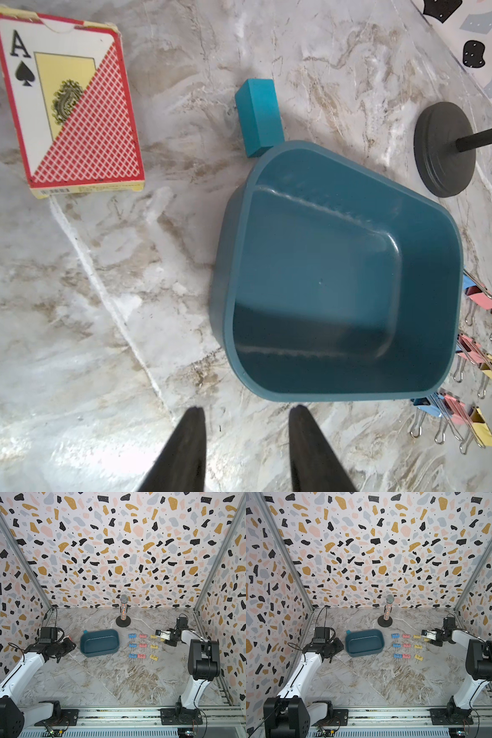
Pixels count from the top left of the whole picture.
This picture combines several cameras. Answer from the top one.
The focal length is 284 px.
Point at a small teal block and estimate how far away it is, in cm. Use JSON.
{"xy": [258, 117], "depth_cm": 22.5}
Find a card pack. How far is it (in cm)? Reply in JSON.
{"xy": [68, 107], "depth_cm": 17.1}
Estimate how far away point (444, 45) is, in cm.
39.1
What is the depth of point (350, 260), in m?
0.30
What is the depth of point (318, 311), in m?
0.28
